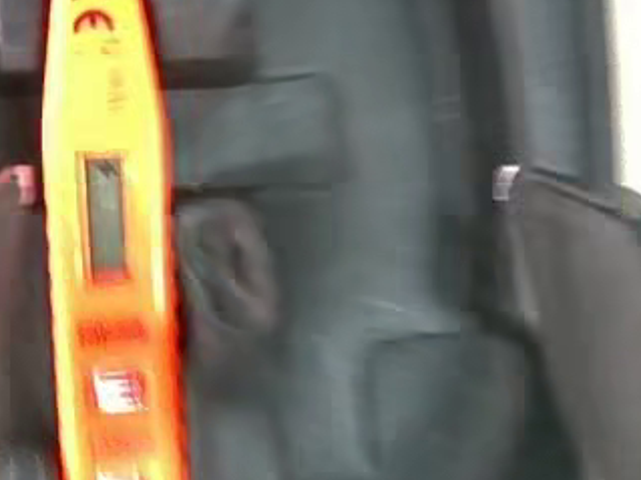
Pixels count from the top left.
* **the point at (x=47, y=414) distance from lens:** 116 mm
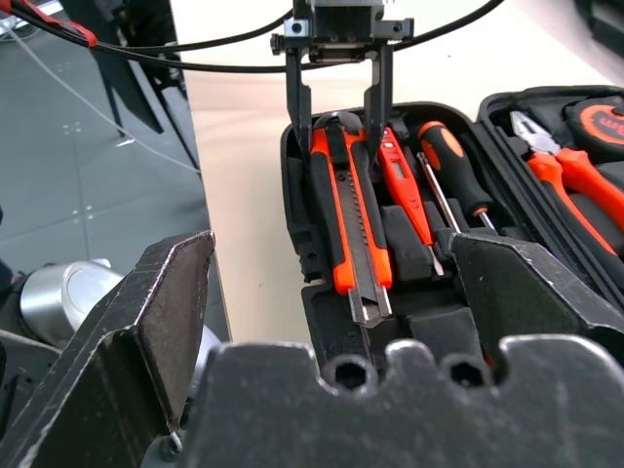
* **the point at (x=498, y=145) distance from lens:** 262 mm
